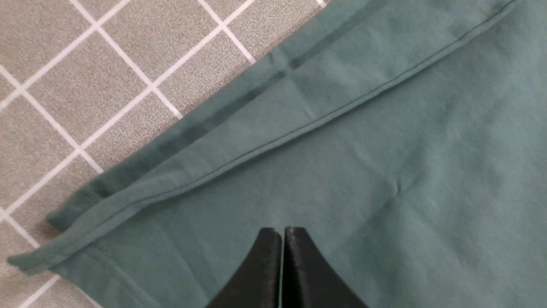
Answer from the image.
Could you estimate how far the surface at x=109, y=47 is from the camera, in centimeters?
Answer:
19.4
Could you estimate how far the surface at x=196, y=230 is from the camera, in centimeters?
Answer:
20.0
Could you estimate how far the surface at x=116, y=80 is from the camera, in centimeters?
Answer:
19.5
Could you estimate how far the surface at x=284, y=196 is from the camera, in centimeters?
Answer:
20.5
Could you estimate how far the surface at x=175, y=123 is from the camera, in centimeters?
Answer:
19.7
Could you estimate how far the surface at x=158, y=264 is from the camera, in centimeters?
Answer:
19.9
